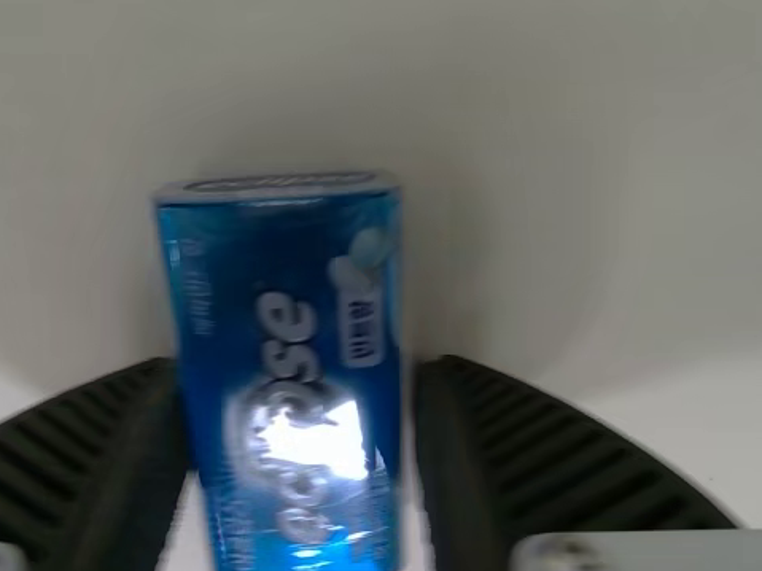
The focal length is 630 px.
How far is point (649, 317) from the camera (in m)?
0.131
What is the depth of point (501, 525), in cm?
7.4
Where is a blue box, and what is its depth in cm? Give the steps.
Location: (282, 261)
Opposite edges: (180, 386), (399, 372)
Apparent size = √((399 − 180)² + (386 − 372)²) = 219 px
Physical size ≈ 3.5 cm
Distance from the camera = focal length × physical size / apparent size = 630 × 3.5 / 219 = 10.1 cm
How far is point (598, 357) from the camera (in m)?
0.133
